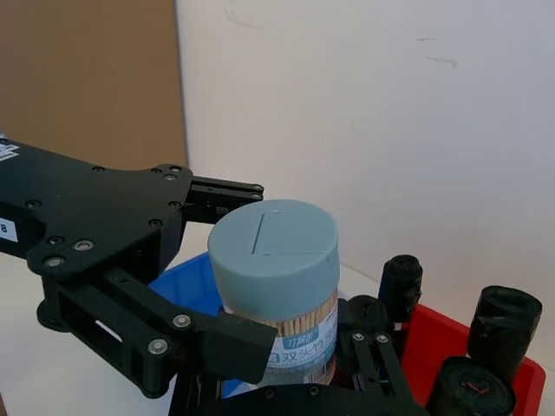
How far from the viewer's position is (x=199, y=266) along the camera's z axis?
0.499 metres

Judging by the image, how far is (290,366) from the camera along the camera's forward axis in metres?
0.127

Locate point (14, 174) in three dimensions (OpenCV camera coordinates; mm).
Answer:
(-102, -13, 132)

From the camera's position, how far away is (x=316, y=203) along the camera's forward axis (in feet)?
2.055

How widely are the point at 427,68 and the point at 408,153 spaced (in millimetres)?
112

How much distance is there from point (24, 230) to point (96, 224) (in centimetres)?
2.8

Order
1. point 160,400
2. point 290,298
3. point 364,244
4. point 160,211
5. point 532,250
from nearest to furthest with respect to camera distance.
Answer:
point 290,298, point 160,211, point 160,400, point 532,250, point 364,244

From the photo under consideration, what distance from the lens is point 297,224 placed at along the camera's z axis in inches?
4.98

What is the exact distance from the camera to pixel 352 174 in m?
0.554

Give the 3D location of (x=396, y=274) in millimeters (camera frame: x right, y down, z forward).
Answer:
(122, 67, 345)

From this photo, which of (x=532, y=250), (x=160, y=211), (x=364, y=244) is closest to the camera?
(x=160, y=211)

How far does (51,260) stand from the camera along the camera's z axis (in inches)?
3.91

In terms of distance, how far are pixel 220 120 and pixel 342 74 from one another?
32.2 centimetres

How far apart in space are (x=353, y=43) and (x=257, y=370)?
49.4cm

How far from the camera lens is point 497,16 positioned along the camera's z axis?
0.366 meters

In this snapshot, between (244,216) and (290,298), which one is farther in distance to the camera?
(244,216)

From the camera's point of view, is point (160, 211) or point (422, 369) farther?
point (422, 369)

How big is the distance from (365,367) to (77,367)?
424mm

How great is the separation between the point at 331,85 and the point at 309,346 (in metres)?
0.479

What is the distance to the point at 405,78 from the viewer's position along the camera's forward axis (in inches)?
17.76

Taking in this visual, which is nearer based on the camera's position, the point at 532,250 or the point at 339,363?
the point at 339,363

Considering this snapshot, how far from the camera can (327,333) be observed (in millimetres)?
128

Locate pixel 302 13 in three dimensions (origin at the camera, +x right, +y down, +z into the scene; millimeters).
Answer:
(40, -304, 529)
